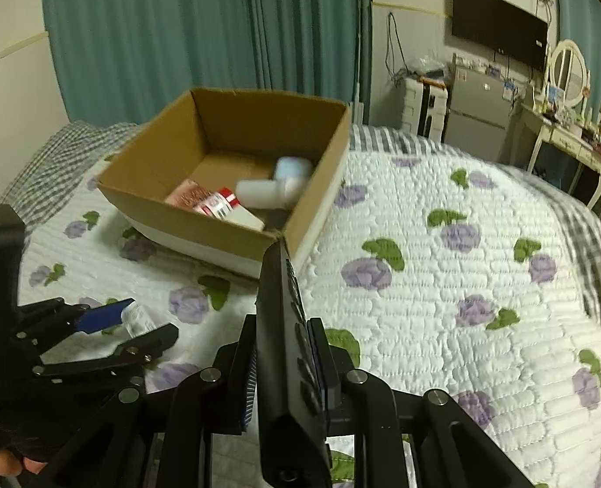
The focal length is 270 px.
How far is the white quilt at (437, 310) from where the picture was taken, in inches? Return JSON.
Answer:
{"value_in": 8.7}
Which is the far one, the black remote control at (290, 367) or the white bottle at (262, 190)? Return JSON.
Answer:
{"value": "white bottle"}
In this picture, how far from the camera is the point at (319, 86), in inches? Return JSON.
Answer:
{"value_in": 74.0}
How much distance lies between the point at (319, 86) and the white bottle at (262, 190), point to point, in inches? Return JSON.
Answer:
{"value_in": 78.4}
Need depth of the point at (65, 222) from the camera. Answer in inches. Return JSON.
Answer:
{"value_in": 12.4}
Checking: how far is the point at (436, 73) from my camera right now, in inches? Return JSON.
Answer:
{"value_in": 47.2}
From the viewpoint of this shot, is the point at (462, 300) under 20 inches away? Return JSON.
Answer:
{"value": true}
